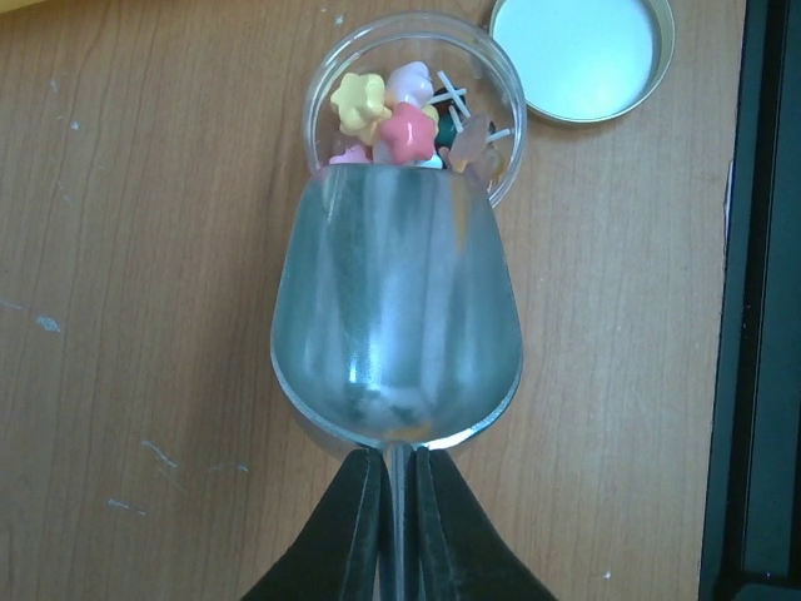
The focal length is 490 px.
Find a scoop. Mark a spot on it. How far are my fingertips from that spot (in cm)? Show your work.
Where the fingertips would meet: pixel (399, 479), depth ≈ 9.5 cm
Scoop: pixel (396, 349), depth ≈ 10.2 cm
Forward = object depth − fingertip depth = 10.2 − 9.5 = 0.7 cm
Right of the fingertips ≈ -0.1 cm
Down from the fingertips ≈ -2.5 cm
Total distance = √(forward² + right² + down²) = √(0.7² + (-0.1)² + (-2.5)²) = 2.6 cm
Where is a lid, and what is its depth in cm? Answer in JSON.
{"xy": [591, 59], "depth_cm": 23.6}
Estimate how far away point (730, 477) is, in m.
0.222
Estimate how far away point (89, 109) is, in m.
0.247
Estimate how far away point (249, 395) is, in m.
0.233
